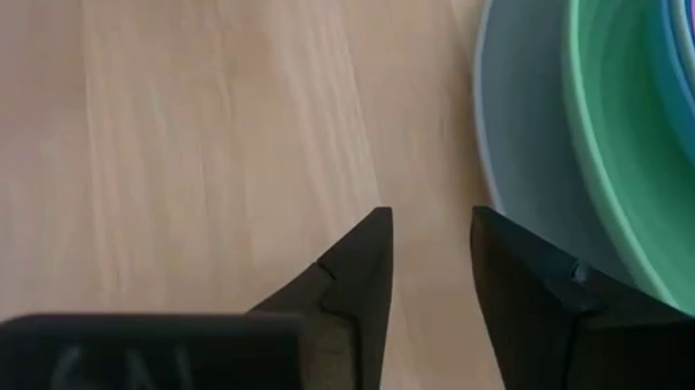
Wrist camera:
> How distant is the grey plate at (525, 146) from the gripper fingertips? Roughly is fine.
I'd put it at 0.06m.
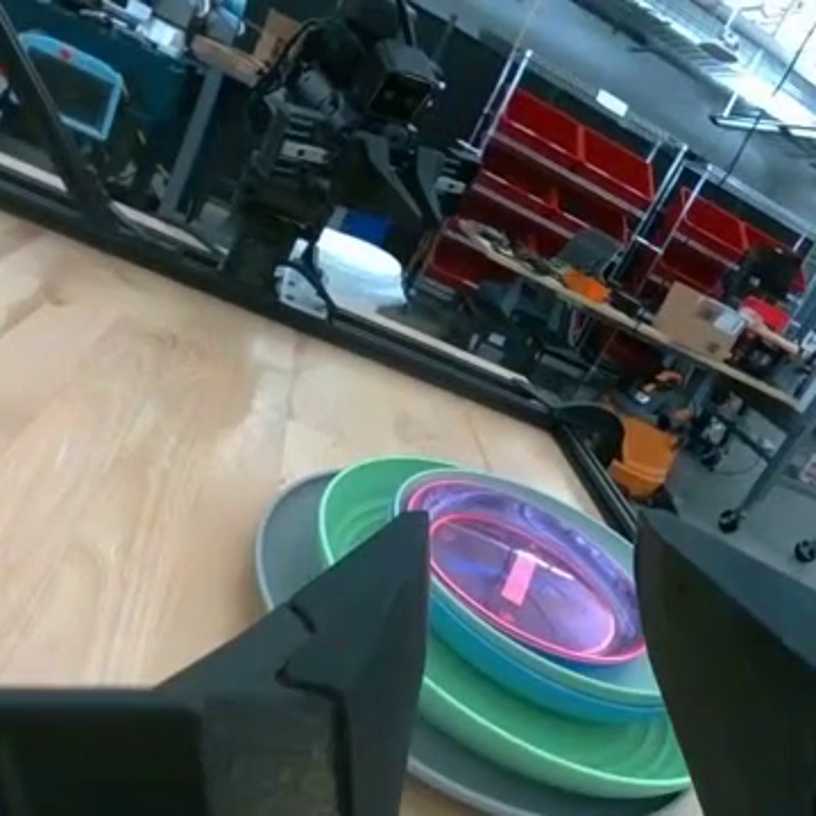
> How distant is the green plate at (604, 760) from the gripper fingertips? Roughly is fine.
I'd put it at 0.25m.
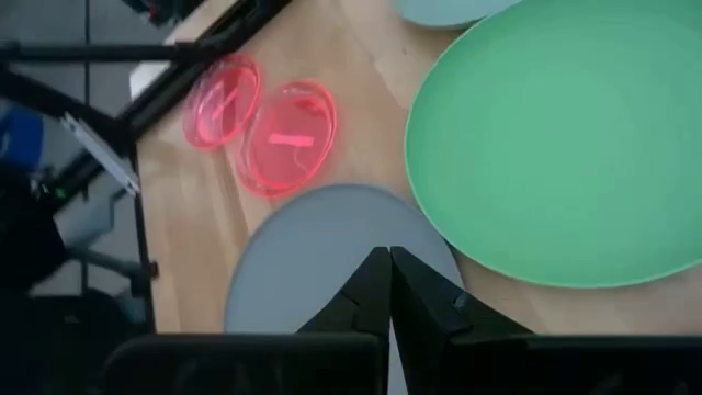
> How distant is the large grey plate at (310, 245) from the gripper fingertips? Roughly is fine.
I'd put it at 0.27m.
